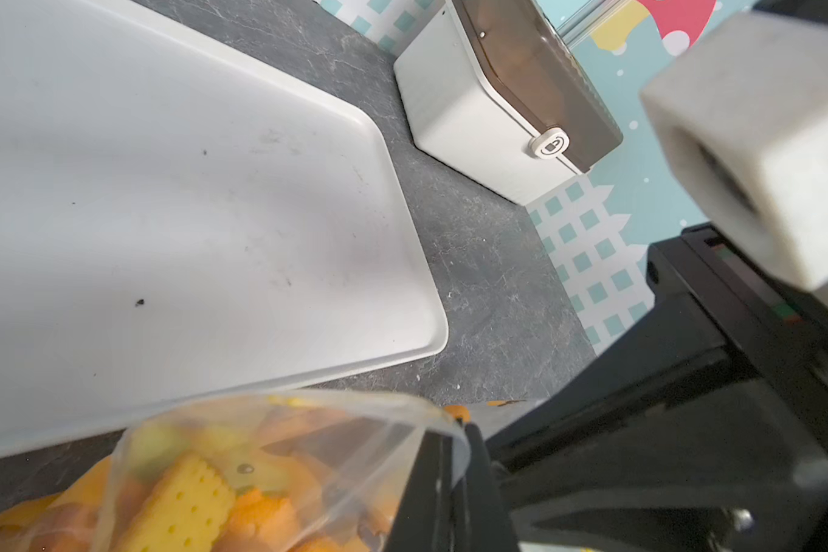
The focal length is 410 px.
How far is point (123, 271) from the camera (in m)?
0.212
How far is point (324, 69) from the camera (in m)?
0.481
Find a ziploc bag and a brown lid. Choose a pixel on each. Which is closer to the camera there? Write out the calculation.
Ziploc bag: pixel (245, 494), depth ≈ 14.2 cm
Brown lid: pixel (529, 66), depth ≈ 48.9 cm
Compare the depths: 14.2 < 48.9
Closer to the camera: ziploc bag
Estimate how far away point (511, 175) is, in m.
0.664
